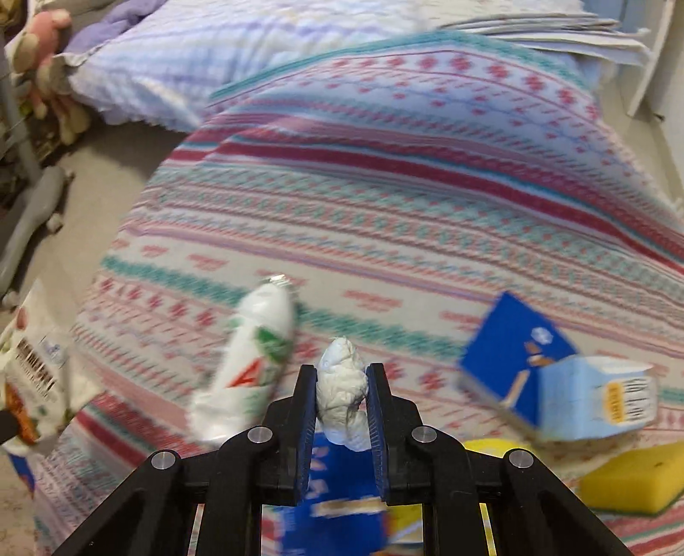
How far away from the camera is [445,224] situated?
0.830 ft

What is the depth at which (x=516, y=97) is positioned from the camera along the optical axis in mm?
176

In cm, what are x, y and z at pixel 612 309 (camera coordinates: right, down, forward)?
(24.4, 1.9, 21.3)

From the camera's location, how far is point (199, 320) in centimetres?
22.7

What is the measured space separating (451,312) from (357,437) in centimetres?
14.7

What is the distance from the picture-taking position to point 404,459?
63mm

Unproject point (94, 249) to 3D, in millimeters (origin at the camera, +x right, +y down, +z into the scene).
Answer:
(-712, -111, 700)

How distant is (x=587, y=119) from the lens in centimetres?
16.7

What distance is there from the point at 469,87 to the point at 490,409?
22.7 centimetres

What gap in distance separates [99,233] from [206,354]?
2.722ft

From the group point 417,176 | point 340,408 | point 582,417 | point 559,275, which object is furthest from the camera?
point 417,176

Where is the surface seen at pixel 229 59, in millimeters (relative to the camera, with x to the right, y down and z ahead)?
(-162, -324, 344)

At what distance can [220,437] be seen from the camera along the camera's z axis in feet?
0.537

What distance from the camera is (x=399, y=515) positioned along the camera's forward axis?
5.45 inches

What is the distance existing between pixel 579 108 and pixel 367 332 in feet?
0.796

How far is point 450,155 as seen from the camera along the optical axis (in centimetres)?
25.3

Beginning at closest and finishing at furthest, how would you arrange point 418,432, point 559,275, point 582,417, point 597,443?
point 418,432
point 582,417
point 597,443
point 559,275

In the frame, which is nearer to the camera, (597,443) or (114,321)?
(597,443)

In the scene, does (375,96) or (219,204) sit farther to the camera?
(219,204)

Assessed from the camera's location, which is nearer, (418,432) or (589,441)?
(418,432)

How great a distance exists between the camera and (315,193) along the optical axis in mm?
279

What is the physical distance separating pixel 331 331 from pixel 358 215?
0.104 metres

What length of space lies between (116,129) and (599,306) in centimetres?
165.2
